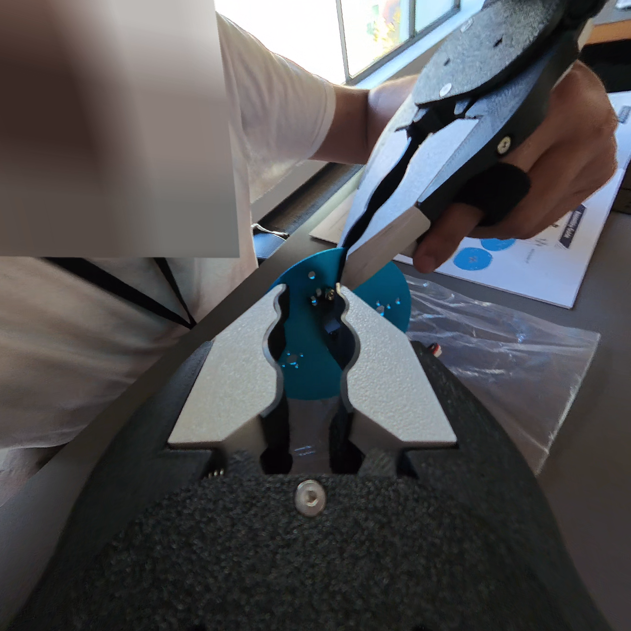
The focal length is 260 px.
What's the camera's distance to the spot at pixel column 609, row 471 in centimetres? around 15.0 cm
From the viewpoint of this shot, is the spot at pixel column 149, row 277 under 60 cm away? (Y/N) Y
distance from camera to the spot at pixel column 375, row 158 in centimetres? around 16.8 cm
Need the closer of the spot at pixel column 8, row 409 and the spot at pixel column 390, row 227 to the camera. the spot at pixel column 390, row 227
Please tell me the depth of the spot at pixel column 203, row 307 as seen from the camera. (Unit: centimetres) around 37.2 cm
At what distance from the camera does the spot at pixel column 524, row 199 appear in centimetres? around 13.7 cm
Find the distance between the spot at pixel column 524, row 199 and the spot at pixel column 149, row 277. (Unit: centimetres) around 33.8 cm
